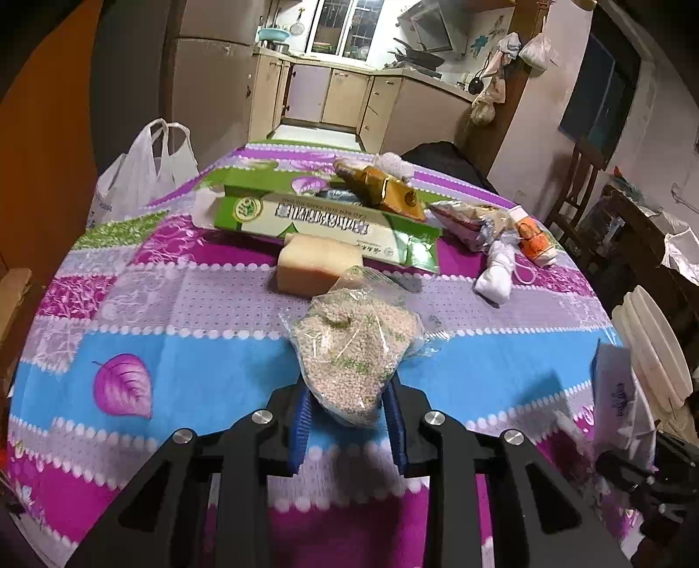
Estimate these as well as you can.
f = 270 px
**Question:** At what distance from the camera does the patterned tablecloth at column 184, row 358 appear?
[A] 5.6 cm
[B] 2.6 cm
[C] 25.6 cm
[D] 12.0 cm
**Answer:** D

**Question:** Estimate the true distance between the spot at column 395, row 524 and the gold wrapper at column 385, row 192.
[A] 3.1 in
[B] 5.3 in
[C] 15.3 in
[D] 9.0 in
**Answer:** D

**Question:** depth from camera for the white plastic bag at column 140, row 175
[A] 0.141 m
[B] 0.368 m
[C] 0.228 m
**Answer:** B

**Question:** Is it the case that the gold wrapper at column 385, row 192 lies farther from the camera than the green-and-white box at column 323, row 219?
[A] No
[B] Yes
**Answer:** B

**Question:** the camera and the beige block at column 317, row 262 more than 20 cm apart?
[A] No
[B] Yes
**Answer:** A

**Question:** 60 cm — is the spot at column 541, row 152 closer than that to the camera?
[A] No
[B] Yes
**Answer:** A

